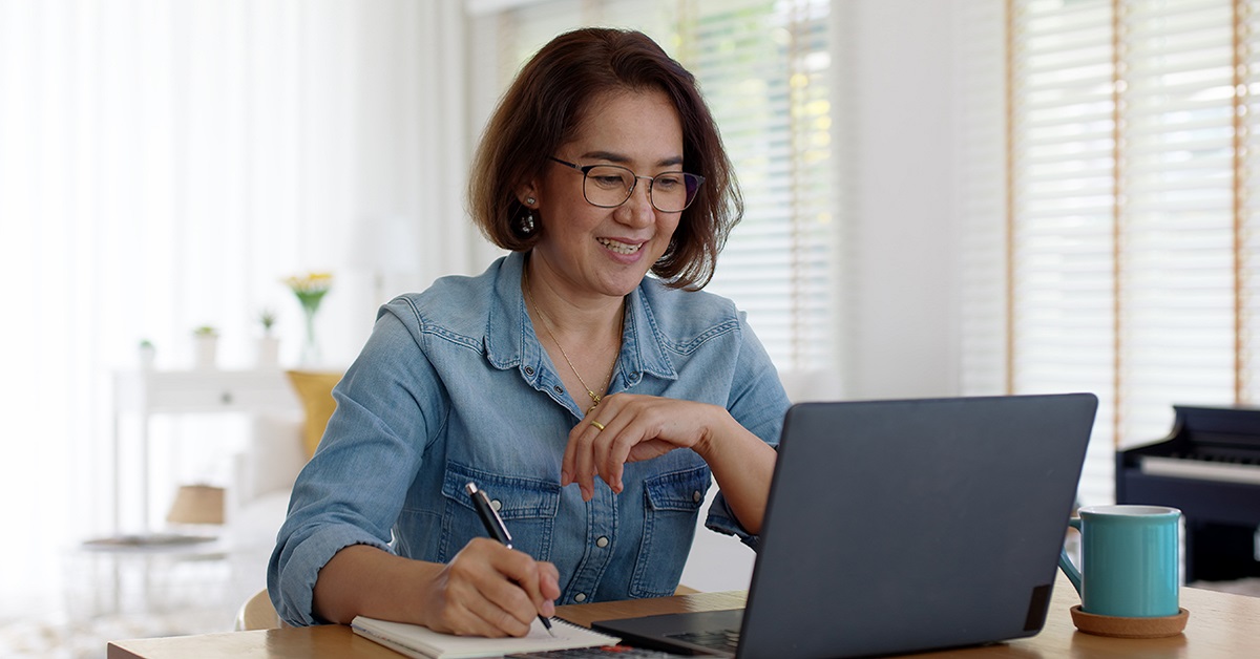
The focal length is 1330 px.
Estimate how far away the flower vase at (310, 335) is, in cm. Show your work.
Opposite edges: (311, 307), (310, 369)
Physical span ≈ 21.5 cm
Apparent span = √((311 - 310)² + (369 - 307)²) = 62 px
Distance = focal length · physical span / apparent span = 1330 · 21.5 / 62 = 461.2 cm
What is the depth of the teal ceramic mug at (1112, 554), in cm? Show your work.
Opposite edges: (1059, 561), (1180, 561)
Physical span ≈ 9.6 cm
Apparent span = 1180 - 1059 = 121 px
Distance = focal length · physical span / apparent span = 1330 · 9.6 / 121 = 105.5 cm
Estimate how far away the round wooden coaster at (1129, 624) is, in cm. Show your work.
Opposite edges: (1071, 619), (1187, 623)
Physical span ≈ 9.1 cm
Apparent span = √((1187 - 1071)² + (623 - 619)²) = 116 px
Distance = focal length · physical span / apparent span = 1330 · 9.1 / 116 = 104.3 cm
